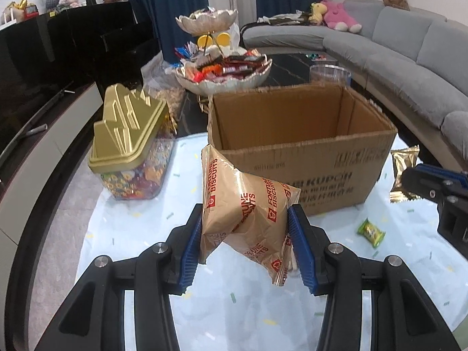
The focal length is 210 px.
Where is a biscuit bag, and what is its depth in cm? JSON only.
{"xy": [247, 214], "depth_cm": 9.3}
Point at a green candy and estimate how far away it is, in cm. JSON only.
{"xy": [370, 232], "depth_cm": 25.9}
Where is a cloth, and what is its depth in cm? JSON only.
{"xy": [233, 325], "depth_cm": 19.2}
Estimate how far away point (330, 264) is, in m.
0.069
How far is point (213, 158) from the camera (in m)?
0.114
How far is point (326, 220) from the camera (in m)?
0.297
